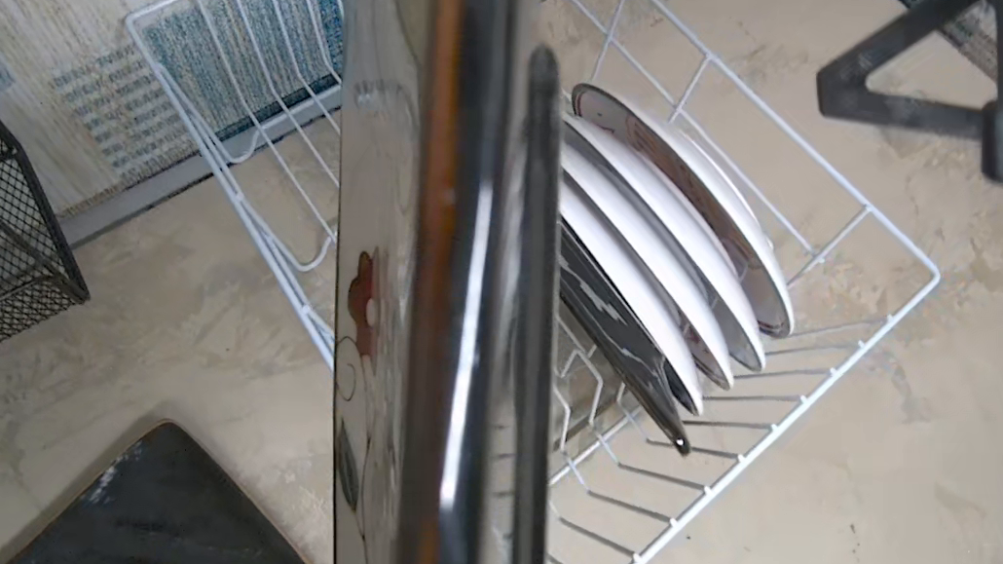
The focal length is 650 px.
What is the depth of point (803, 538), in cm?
44.0
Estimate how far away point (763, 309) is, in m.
0.343
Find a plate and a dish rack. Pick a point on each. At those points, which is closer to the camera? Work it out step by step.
Plate: at (650, 246), depth ~ 30.1 cm
Dish rack: at (241, 43), depth ~ 50.1 cm
Compare the depths: 30.1 < 50.1
Closer: plate
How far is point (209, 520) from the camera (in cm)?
40.5
